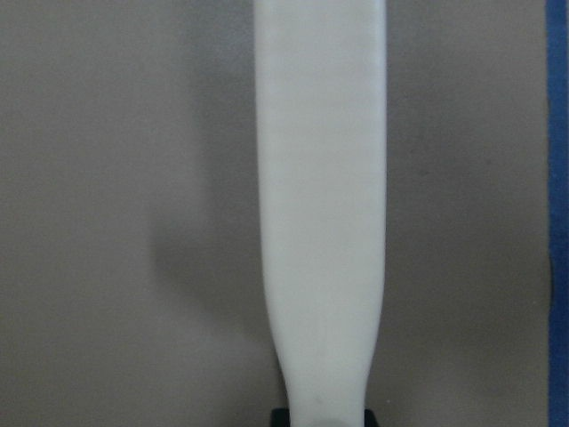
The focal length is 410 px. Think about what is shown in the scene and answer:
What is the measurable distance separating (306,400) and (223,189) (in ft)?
0.346

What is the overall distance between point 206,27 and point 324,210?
0.406 feet

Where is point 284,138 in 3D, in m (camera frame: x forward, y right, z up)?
(0.116, 0.000, 0.021)

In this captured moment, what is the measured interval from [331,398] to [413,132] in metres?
0.127

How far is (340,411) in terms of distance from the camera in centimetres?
12.1

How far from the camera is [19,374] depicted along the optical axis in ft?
0.664

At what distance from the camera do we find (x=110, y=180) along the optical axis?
197mm

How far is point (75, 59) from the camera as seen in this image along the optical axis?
0.194 m

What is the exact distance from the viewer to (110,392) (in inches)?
7.94

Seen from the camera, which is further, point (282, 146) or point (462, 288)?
point (462, 288)

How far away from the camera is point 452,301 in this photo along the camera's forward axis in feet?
0.645

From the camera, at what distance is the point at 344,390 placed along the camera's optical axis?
0.393ft

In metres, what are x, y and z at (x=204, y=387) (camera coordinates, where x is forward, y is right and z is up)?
(0.200, -0.039, -0.085)

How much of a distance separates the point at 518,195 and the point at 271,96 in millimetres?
139

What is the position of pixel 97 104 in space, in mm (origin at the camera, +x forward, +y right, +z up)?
(195, -89, 51)

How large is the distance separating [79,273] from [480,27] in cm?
22.3

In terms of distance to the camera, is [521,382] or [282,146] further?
[521,382]

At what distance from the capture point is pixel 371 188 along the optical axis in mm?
118

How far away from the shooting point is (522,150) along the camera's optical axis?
0.631 feet

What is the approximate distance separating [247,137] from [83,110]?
79mm
